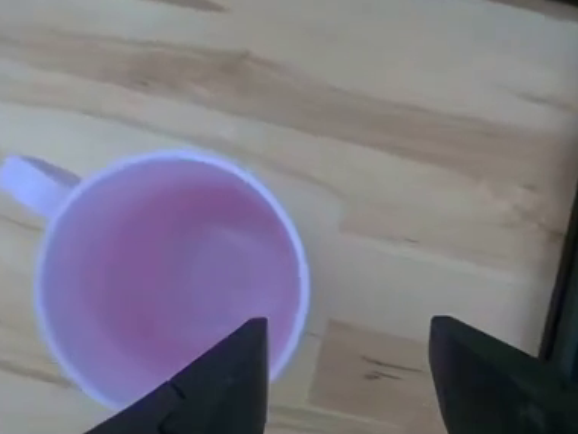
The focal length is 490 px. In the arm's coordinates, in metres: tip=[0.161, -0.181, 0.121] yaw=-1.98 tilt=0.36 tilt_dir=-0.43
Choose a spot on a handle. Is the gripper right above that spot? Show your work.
Handle: pixel (38, 183)
Where the gripper would land: (322, 284)
Offset right in the picture ≈ -0.141 m
Offset up in the picture ≈ 0.050 m
Picture right, in the arm's axes = (cos(yaw), sin(yaw)) = (cos(-1.98), sin(-1.98)) = (-0.398, -0.917)
Picture up, in the arm's axes = (-sin(yaw), cos(yaw)) = (0.917, -0.398)
Move = offset right × picture right + offset up × picture up = -0.141 × (-0.398, -0.917) + 0.050 × (0.917, -0.398) = (0.102, 0.109) m
New position = tip + move = (0.161, -0.181) + (0.102, 0.109) = (0.263, -0.072) m
Distance to move = √(0.102² + 0.109²) = 0.149 m
Lined up (within 0.02 m)? 0.149 ≥ 0.02, so no
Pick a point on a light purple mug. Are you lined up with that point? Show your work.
Light purple mug: pixel (171, 259)
Where the gripper would land: (322, 284)
Offset right in the picture ≈ -0.074 m
Offset up in the picture ≈ 0.013 m
Picture right, in the arm's axes = (cos(yaw), sin(yaw)) = (cos(-1.98), sin(-1.98)) = (-0.398, -0.917)
Picture up, in the arm's axes = (-sin(yaw), cos(yaw)) = (0.917, -0.398)
Move = offset right × picture right + offset up × picture up = -0.074 × (-0.398, -0.917) + 0.013 × (0.917, -0.398) = (0.041, 0.063) m
New position = tip + move = (0.161, -0.181) + (0.041, 0.063) = (0.202, -0.118) m
Distance to move = √(0.041² + 0.063²) = 0.075 m
Lined up (within 0.02 m)? 0.075 ≥ 0.02, so no
